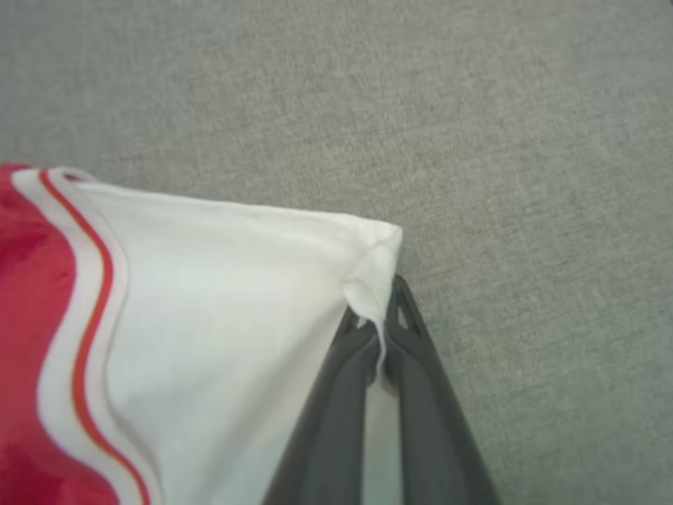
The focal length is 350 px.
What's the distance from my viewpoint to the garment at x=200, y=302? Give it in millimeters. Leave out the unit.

116

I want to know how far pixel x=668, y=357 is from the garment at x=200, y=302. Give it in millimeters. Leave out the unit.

151

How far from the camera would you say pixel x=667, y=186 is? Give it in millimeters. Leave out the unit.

107

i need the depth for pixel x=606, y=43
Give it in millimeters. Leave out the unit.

124

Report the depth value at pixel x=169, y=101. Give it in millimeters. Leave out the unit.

128

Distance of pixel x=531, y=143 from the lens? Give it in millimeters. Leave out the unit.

116

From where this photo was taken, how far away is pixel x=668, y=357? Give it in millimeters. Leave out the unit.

97

